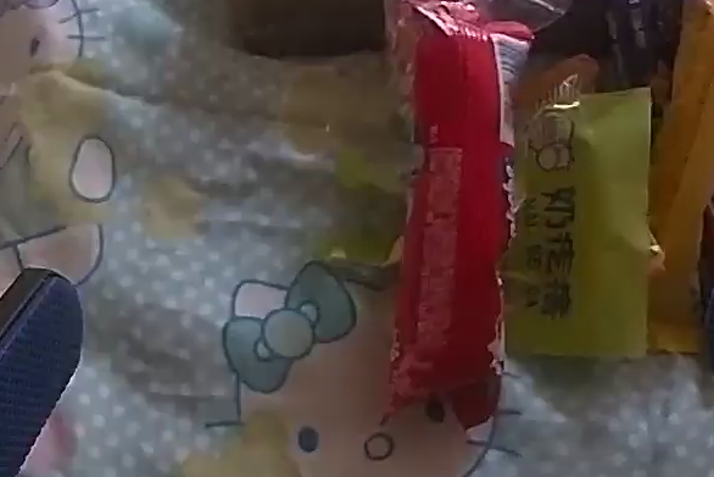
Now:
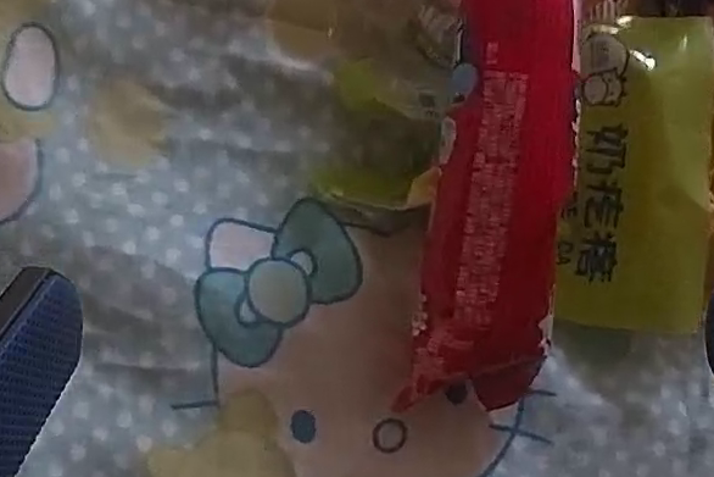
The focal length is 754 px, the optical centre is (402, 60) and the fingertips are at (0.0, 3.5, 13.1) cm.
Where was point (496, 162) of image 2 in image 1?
[442, 218]
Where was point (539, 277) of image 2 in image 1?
[483, 309]
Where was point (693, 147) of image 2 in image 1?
[632, 199]
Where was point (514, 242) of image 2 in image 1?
[460, 280]
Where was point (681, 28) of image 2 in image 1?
[619, 99]
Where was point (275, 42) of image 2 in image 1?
[287, 140]
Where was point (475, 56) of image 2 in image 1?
[423, 138]
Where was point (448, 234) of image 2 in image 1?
[411, 278]
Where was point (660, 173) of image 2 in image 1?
[603, 224]
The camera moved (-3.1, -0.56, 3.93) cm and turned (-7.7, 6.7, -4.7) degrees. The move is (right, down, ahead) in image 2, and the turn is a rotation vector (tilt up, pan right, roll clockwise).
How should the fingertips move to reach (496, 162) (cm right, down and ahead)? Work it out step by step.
Match in image 1: (442, 218)
Lens distortion: small
Corrected for the turn = (442, 218) rotated by (7.7, -6.7, 4.7) degrees = (345, 114)
Disparity in x = 345 - 496 = -151 px
Pixels from centre = 345 - 402 = -57 px
Depth = (focal length * move right - pixels from centre * move ahead) / disparity = (754 * (-3.1) - (-57) * 3.93) / (-151) = (-2337.4 - (-224.01)) / (-151) = -2113.39 / (-151) = 14.0 cm
Right of the camera = (x - centre x) * depth / focal length = (496 - 402) * 14.0 / 754 = 1.7 cm
Down from the camera = (y - centre y) * depth / focal length = (162 - 60) * 14.0 / 754 = 1.9 cm
From the fingertips = (right, down, depth) - fingertips = (1.7, 1.9, 14.0) - (0.0, 3.5, 13.1) = (1.7, -1.6, 0.9) cm
Is that point where the fingertips would close? maybe
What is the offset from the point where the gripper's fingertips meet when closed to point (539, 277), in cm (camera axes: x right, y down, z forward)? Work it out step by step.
Match in image 1: (483, 309)
Lens distortion: small
Corrected for the turn = (483, 309) rotated by (7.7, -6.7, 4.7) degrees = (377, 202)
Disparity in x = 377 - 539 = -162 px
Pixels from centre = 377 - 402 = -25 px
Depth = (focal length * move right - pixels from centre * move ahead) / disparity = (754 * (-3.1) - (-25) * 3.93) / (-162) = (-2337.4 - (-98.25)) / (-162) = -2239.15 / (-162) = 13.8 cm
Right of the camera ≈ 2.6 cm
Down from the camera ≈ 4.1 cm
From the fingertips = (right, down, depth) - fingertips = (2.6, 4.1, 13.8) - (0.0, 3.5, 13.1) = (2.6, 0.6, 0.7) cm
Is that point where the fingertips would close? maybe
